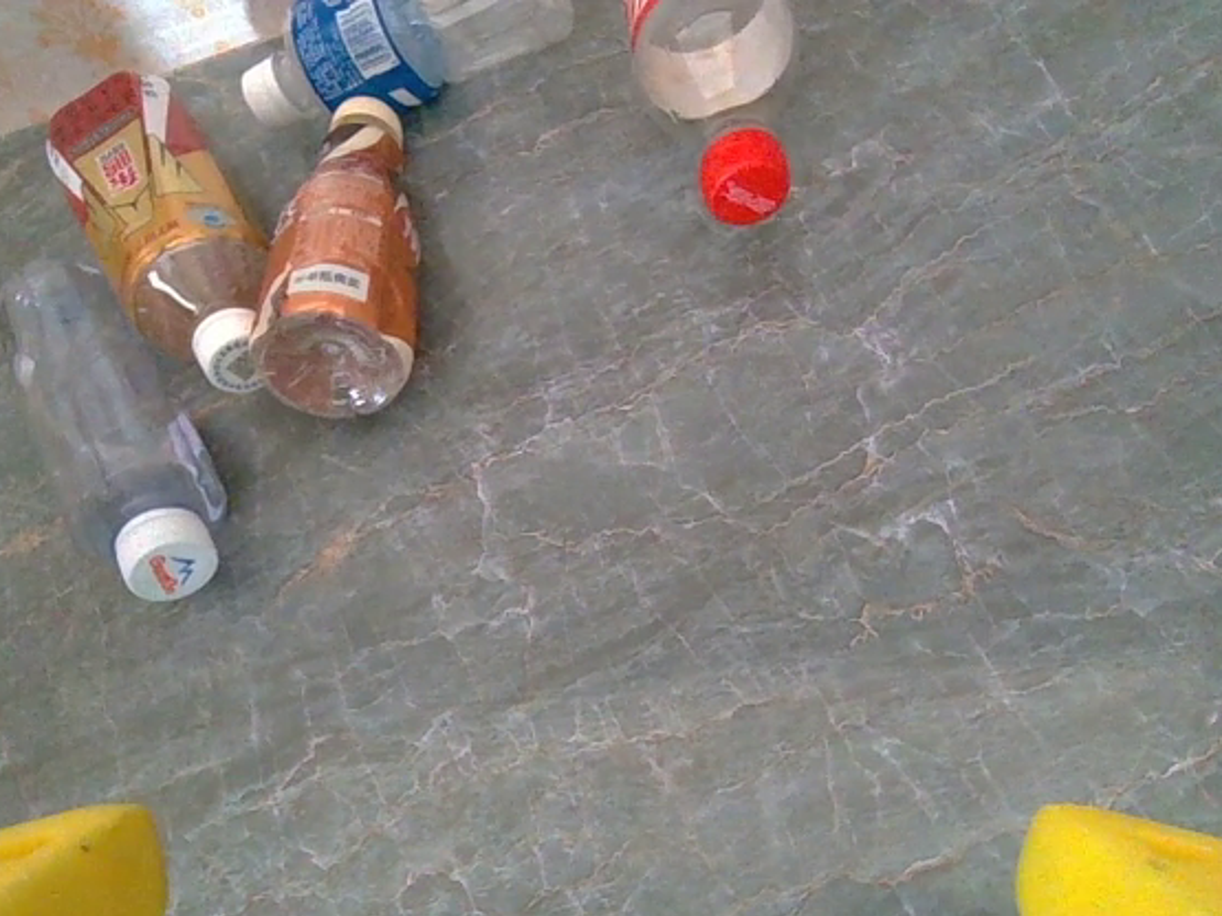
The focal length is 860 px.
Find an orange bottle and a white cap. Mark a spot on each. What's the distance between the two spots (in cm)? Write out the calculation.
Orange bottle: pixel (333, 280), depth ≈ 29.6 cm
White cap: pixel (166, 555), depth ≈ 30.2 cm
Gap in the image plane ≈ 11.3 cm
Depth gap = 30.2 − 29.6 = 0.6 cm
Total distance = √(gap in the image plane² + depth gap²) = √(11.3² + 0.6²) = 11.3 cm
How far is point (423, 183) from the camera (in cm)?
40.0
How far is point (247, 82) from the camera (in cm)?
41.3
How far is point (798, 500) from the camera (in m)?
0.277
